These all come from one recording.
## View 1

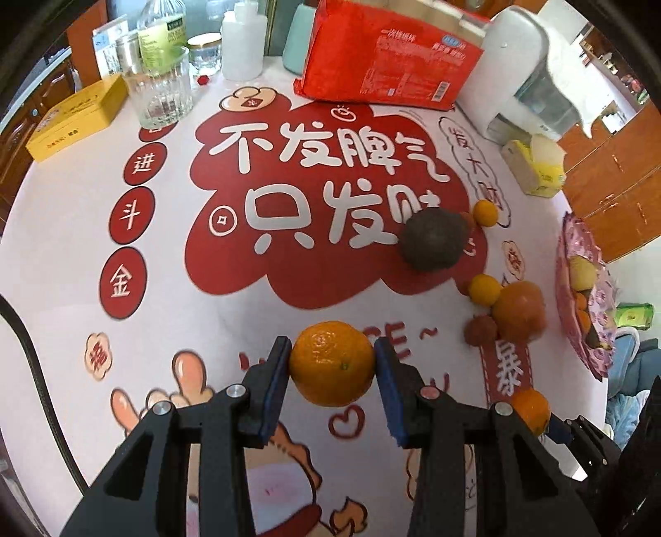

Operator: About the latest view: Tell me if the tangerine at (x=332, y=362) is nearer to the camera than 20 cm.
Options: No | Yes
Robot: Yes
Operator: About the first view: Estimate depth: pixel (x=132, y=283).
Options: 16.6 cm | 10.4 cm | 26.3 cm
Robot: 16.6 cm
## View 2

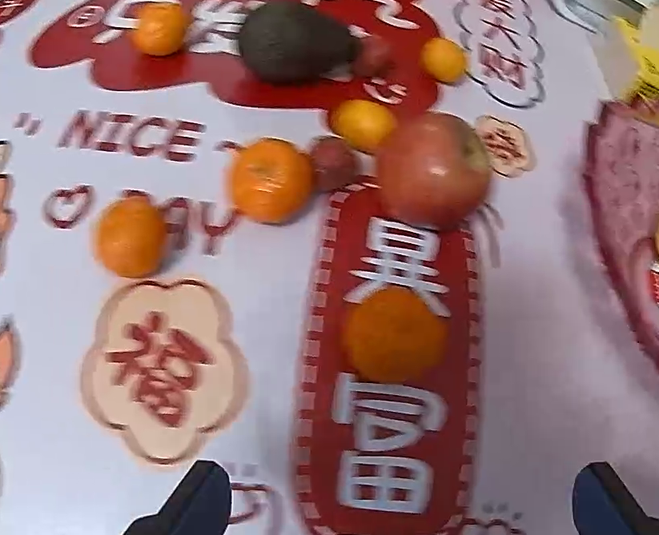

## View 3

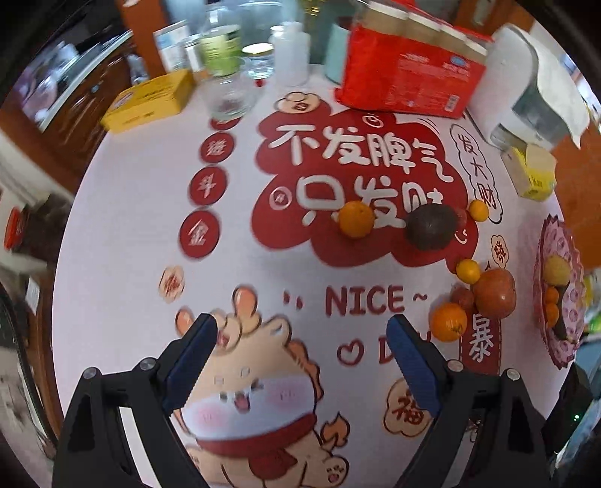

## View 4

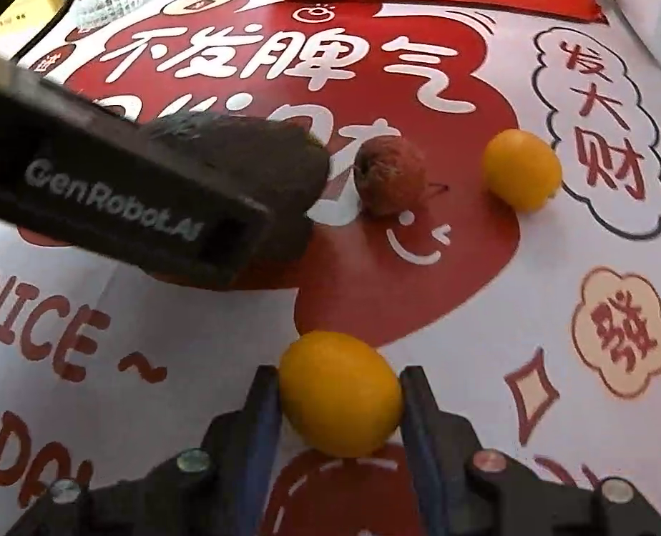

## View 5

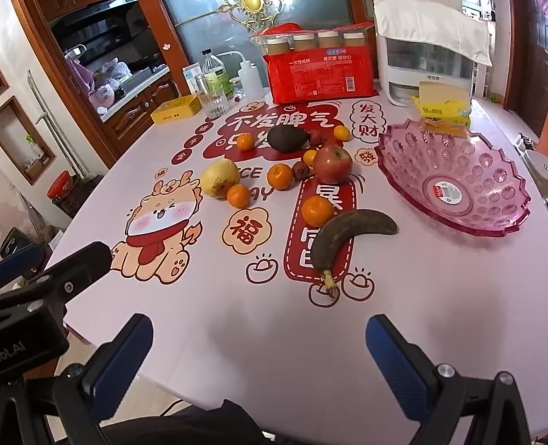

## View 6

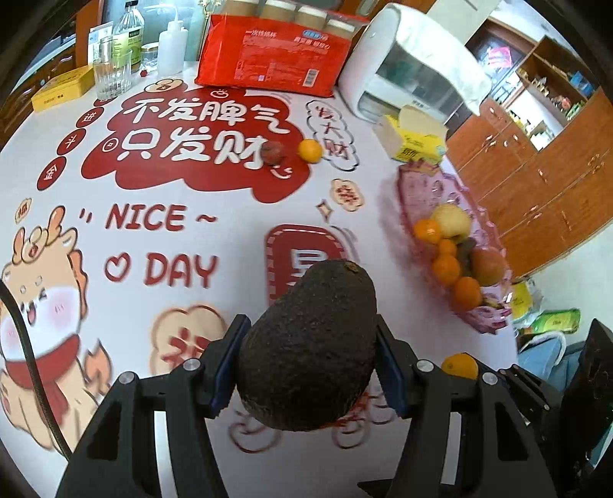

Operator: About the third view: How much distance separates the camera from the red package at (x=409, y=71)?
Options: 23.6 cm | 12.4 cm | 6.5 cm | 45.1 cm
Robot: 23.6 cm
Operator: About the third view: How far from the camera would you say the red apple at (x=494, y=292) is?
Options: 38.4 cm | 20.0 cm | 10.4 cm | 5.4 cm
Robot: 20.0 cm
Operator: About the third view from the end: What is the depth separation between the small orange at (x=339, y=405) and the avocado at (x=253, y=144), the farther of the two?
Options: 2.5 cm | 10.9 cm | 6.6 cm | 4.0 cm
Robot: 4.0 cm
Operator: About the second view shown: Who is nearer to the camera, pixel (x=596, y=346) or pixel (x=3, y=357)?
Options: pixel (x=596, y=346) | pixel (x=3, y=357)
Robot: pixel (x=3, y=357)
